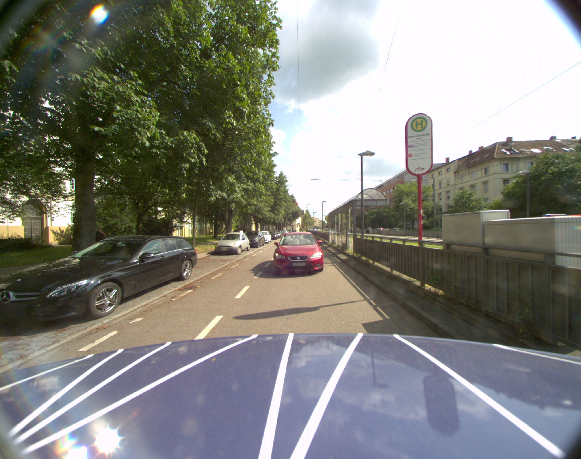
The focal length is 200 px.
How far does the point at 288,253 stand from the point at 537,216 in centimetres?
3306

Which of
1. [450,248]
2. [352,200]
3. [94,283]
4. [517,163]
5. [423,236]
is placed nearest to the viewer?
[450,248]

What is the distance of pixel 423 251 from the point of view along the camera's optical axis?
4432 mm

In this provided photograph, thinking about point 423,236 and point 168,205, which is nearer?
point 423,236

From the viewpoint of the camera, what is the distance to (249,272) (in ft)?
27.6

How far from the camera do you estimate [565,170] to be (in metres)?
19.3

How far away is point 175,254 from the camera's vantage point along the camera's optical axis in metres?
6.18

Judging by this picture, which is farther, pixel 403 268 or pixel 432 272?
pixel 403 268

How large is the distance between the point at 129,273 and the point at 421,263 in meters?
6.21

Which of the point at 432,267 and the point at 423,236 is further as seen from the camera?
the point at 423,236

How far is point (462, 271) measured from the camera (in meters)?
3.07

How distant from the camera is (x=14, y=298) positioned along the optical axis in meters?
3.22

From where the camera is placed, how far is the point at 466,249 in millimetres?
3042

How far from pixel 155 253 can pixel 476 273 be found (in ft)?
22.6

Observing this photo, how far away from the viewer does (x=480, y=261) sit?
9.26 feet

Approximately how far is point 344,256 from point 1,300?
1062 centimetres

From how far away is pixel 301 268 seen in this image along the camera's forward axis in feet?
22.5

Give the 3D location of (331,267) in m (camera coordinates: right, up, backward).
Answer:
(1.68, -1.50, -8.55)

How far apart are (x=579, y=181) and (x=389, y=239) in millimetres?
16693

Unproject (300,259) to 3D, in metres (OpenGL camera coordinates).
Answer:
(0.28, -0.91, -6.63)

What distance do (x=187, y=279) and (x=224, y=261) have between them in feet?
14.9

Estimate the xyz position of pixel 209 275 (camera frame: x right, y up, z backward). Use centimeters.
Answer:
(-325, -172, -809)

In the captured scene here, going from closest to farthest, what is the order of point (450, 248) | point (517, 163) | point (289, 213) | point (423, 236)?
point (450, 248) < point (423, 236) < point (517, 163) < point (289, 213)
